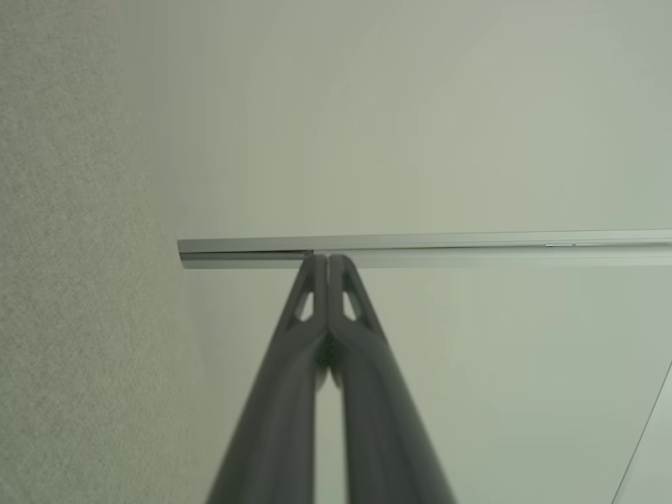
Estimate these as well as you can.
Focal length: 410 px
deeper of the surface at (669, 260) and the surface at (167, 30): the surface at (669, 260)
measured depth of the surface at (590, 316): 32.2 inches
the surface at (640, 317) distance from viewpoint: 32.2 inches
the surface at (80, 275) depth from viewpoint: 9.7 inches
closer to viewer the surface at (160, 312) vs the surface at (588, 394): the surface at (160, 312)
true distance the surface at (80, 275) to the surface at (167, 30): 19.6 inches
